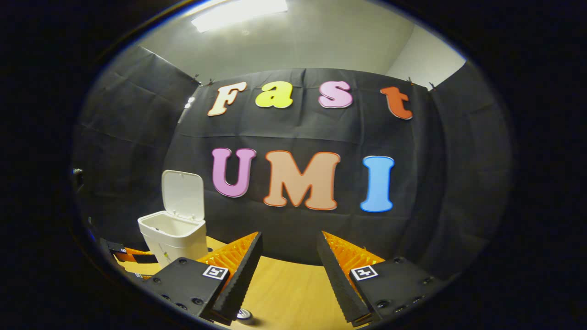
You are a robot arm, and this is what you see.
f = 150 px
Prompt: Which lies at the greater depth: the spot at column 192, row 100 or the spot at column 356, row 94?
(A) the spot at column 192, row 100 (B) the spot at column 356, row 94
Response: A

Prompt: How far into the scene is the spot at column 286, row 239, counting from the camera?
(A) 26.6 inches (B) 269.1 inches (C) 124.4 inches (D) 57.6 inches
Response: A

Prompt: What distance is the spot at column 253, row 222 from the camera at?
(A) 6.1 inches (B) 13.1 inches (C) 28.2 inches
Response: C

Prompt: From this vantage point, how far off is the spot at column 326, row 87?
(A) 11.3 inches (B) 29.0 inches (C) 18.1 inches (D) 46.6 inches
Response: B

Prompt: What's the range from the camera to the spot at column 307, row 101?
(A) 29.7 inches (B) 19.5 inches (C) 45.2 inches
Response: A

Prompt: the depth at the spot at column 326, row 115?
(A) 28.1 inches (B) 2.7 inches (C) 12.9 inches (D) 6.0 inches
Response: A

Prompt: How far is the spot at column 326, row 87 from the spot at column 307, row 101?
(A) 6.9 inches (B) 11.9 inches (C) 35.4 inches (D) 20.5 inches
Response: A

